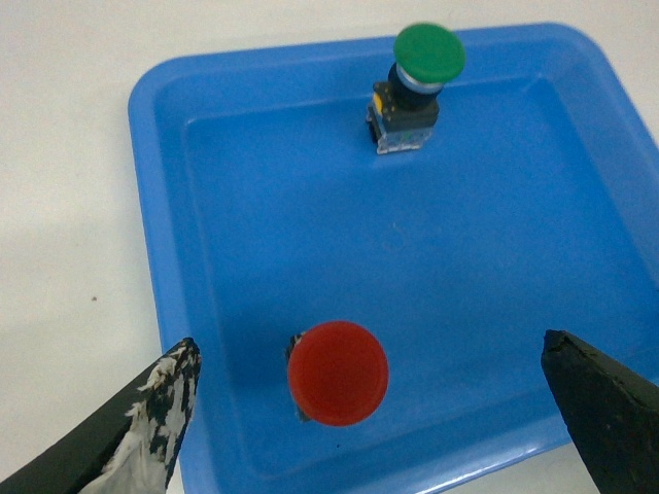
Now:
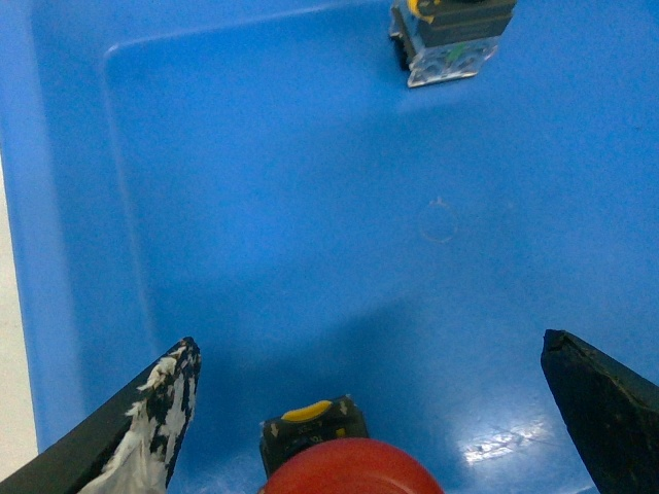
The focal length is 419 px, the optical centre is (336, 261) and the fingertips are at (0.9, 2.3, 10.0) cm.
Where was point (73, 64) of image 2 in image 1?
[171, 131]
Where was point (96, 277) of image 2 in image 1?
[188, 266]
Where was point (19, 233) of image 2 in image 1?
[150, 236]
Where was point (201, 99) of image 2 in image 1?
[244, 156]
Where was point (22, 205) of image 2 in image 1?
[151, 218]
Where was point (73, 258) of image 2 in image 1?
[178, 253]
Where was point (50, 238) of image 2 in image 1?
[168, 240]
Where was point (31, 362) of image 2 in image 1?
[161, 333]
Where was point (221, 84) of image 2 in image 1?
[257, 148]
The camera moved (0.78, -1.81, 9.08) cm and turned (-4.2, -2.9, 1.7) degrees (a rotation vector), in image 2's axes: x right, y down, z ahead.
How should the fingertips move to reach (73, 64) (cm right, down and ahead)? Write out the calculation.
Same point in image 1: (171, 131)
Lens distortion: small
With the camera's turn undone = (171, 131) rotated by (4.2, 2.9, -1.7) degrees = (187, 104)
Shift in x = 187 − 73 = 114 px
Pixels from centre = 187 − 336 = -149 px
Depth = (focal length × move right − pixels from centre × move ahead) ÷ shift = (419 × 0.78 − (-149) × 9.08) ÷ 114 = (326.82 − (-1352.92)) ÷ 114 = 1679.74 ÷ 114 = 14.7 cm
Right of the camera = (x − centre x) × depth ÷ focal length = (73 − 336) × 14.7 ÷ 419 = -9.2 cm
Down from the camera = (y − centre y) × depth ÷ focal length = (64 − 261) × 14.7 ÷ 419 = -6.9 cm
From the fingertips = (right, down, depth) − fingertips = (-9.2, -6.9, 14.7) − (0.9, 2.3, 10.0) = (-10.1, -9.2, 4.7) cm
Between the fingers? no
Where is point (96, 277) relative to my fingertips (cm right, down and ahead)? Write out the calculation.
Same point in image 1: (188, 266)
Lens distortion: small
With the camera's turn undone = (188, 266) rotated by (4.2, 2.9, -1.7) degrees = (211, 239)
Shift in x = 211 − 96 = 115 px
Pixels from centre = 211 − 336 = -125 px
Depth = (focal length × move right − pixels from centre × move ahead) ÷ shift = (419 × 0.78 − (-125) × 9.08) ÷ 115 = (326.82 − (-1135)) ÷ 115 = 1461.82 ÷ 115 = 12.7 cm
Right of the camera = (x − centre x) × depth ÷ focal length = (96 − 336) × 12.7 ÷ 419 = -7.3 cm
Down from the camera = (y − centre y) × depth ÷ focal length = (277 − 261) × 12.7 ÷ 419 = 0.5 cm
From the fingertips = (right, down, depth) − fingertips = (-7.3, 0.5, 12.7) − (0.9, 2.3, 10.0) = (-8.2, -1.8, 2.7) cm
Between the fingers? no
